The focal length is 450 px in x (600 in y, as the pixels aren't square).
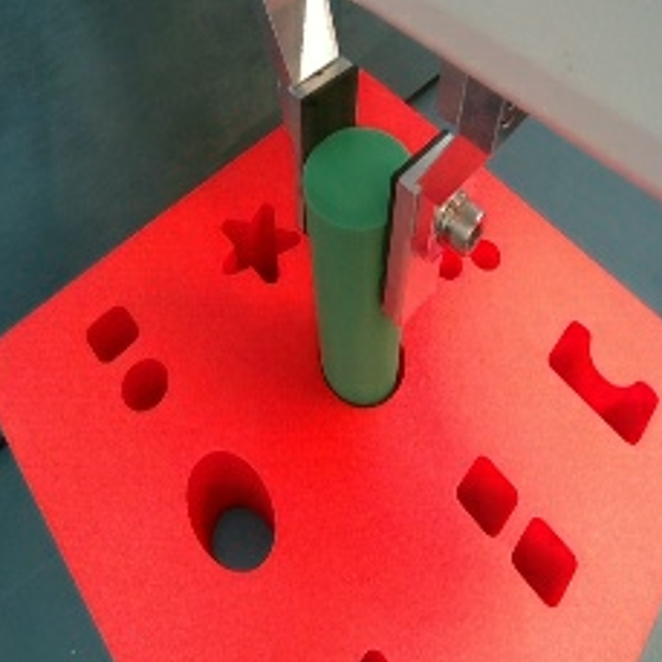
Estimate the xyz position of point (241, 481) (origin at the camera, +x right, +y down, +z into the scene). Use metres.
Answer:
(-0.037, 0.046, 0.185)

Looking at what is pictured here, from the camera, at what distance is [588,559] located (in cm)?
15.8

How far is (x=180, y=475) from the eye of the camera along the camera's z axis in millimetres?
164

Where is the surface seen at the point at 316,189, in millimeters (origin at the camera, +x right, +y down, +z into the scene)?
(-4, -30, 129)

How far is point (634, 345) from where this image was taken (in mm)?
197

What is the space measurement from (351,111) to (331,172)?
2.1cm

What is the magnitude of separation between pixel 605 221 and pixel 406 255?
0.249 m

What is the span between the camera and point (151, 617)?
144 millimetres

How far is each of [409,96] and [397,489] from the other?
24.5cm

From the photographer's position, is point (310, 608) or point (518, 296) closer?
point (310, 608)

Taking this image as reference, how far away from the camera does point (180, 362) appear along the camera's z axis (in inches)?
7.25

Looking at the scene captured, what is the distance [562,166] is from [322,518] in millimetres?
272

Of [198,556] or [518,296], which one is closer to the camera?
[198,556]

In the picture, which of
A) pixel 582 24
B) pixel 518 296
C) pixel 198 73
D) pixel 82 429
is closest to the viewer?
pixel 582 24

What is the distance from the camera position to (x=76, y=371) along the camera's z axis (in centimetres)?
18.1

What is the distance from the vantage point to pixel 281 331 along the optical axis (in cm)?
19.3

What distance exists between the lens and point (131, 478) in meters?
0.163

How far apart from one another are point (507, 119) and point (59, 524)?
0.547ft

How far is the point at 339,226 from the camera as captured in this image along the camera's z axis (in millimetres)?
124

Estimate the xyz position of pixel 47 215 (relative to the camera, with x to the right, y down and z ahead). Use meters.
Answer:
(-0.136, -0.042, 0.217)

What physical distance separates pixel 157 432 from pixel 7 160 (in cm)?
12.5

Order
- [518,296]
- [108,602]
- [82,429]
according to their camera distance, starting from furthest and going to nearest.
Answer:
[518,296] > [82,429] > [108,602]

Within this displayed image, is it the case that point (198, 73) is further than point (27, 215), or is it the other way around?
point (198, 73)
